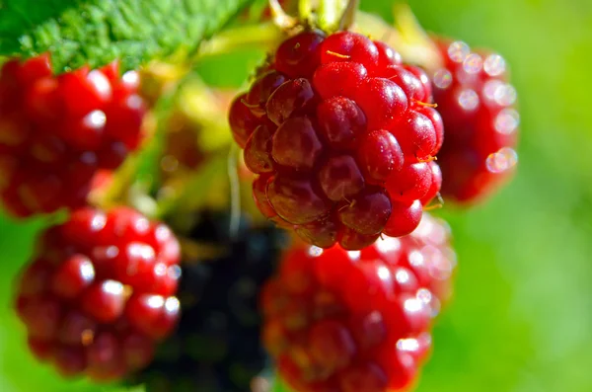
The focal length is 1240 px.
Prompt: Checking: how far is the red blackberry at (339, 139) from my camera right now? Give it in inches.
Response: 4.4 inches

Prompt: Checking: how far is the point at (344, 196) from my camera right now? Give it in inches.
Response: 4.4 inches

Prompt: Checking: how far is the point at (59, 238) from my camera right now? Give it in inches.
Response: 5.7 inches

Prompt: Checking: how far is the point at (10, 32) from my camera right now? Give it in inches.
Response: 4.7 inches

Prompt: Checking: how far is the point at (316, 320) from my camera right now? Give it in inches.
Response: 5.8 inches

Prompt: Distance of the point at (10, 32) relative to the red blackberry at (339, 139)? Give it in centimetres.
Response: 3.4 centimetres

